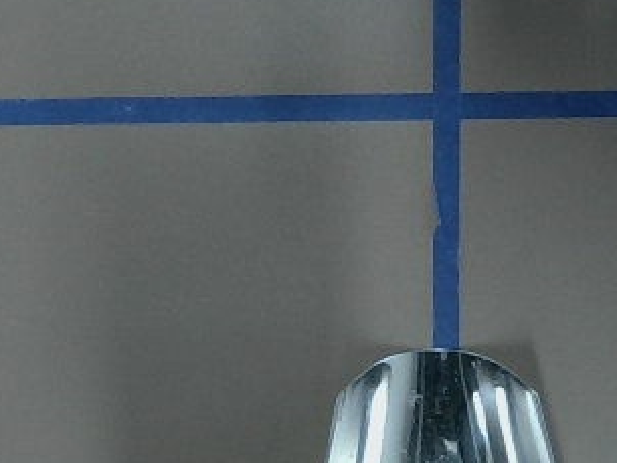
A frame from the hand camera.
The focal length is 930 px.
**How much distance lies between the spot at (559, 286) and the spot at (1, 154), point to point, in millimeters? Return JSON.**
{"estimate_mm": 216}

**What is the distance between the camera and the spot at (170, 164), in millimeters? Return JSON.**
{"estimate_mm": 360}

**Work out how far the spot at (559, 286) is from the camera's viewpoint. I need it in millimeters. Return JSON.**
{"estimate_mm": 335}

